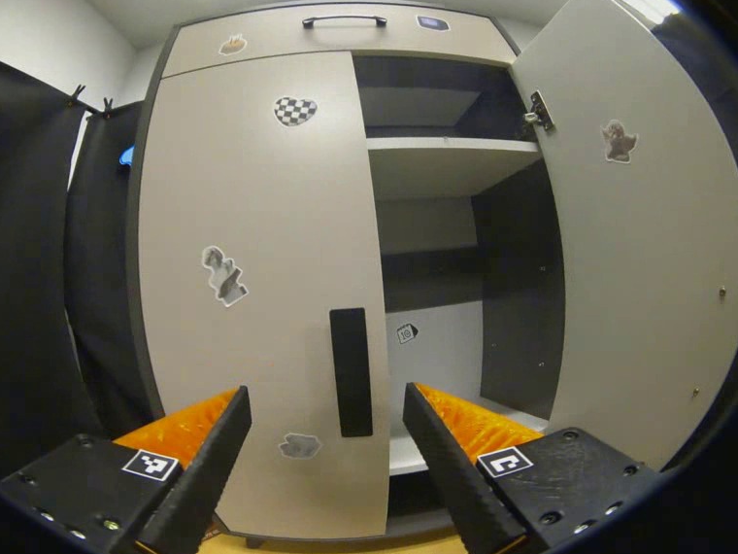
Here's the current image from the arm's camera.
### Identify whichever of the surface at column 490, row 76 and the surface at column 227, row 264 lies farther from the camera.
surface at column 490, row 76

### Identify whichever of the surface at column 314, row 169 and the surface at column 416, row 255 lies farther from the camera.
surface at column 416, row 255

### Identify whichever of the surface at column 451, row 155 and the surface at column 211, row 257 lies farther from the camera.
surface at column 451, row 155

